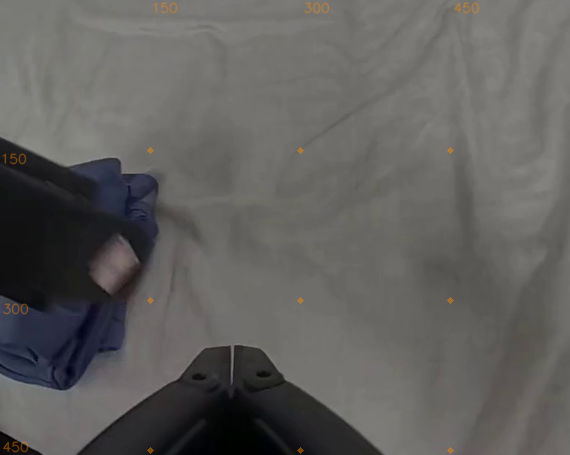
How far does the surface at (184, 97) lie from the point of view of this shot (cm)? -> 37.2
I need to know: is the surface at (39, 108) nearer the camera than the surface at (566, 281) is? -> no
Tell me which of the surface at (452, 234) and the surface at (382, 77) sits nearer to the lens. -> surface at (452, 234)
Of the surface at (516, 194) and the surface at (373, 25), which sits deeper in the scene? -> surface at (373, 25)
